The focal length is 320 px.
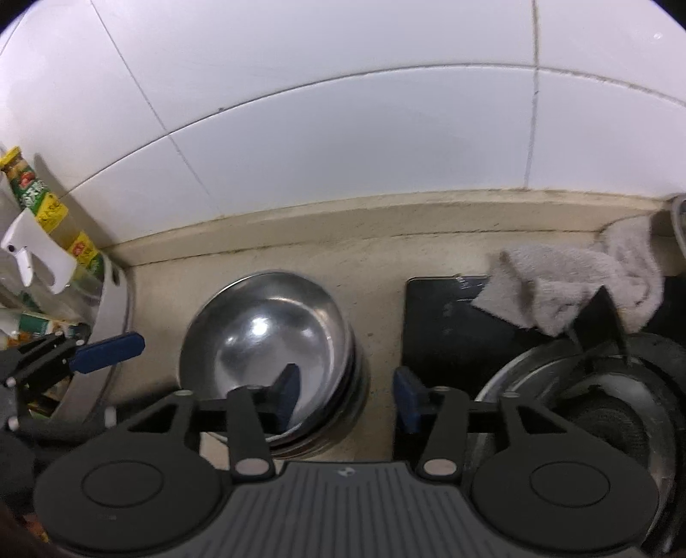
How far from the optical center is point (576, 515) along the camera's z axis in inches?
1.38

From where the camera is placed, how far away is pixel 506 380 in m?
0.213

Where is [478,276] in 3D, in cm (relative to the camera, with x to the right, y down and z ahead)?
(11.9, -1.9, 26.8)

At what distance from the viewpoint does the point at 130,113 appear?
225 mm

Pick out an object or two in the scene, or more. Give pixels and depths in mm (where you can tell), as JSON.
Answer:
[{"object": "black gas stove", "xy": [600, 386], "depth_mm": 167}, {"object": "grey towel", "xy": [570, 274], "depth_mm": 190}, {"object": "white spray bottle", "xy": [34, 253]}]

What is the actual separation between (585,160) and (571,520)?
0.306 m

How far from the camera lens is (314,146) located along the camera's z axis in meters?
0.261

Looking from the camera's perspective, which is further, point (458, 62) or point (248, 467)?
point (458, 62)

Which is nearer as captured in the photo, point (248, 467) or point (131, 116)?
point (248, 467)

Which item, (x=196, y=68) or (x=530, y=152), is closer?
(x=196, y=68)

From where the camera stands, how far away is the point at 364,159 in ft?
0.882

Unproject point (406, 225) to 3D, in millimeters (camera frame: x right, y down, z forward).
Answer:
(62, -72, 311)

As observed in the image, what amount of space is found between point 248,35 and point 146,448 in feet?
0.848

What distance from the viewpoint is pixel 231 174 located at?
0.295 meters

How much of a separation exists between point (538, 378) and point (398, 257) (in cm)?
17.3

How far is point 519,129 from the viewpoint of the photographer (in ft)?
0.694

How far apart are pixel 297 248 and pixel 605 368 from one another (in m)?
0.320

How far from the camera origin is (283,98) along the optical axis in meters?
0.222
